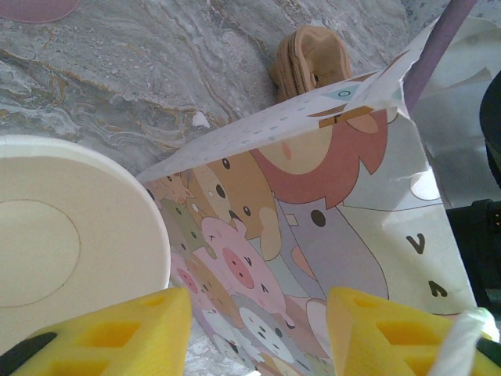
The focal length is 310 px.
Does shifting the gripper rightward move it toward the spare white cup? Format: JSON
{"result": false}
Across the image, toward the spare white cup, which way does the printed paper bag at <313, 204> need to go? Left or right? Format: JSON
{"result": "left"}
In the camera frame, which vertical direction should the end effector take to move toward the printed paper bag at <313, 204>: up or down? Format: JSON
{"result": "up"}
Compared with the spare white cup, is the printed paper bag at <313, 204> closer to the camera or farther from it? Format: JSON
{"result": "closer"}
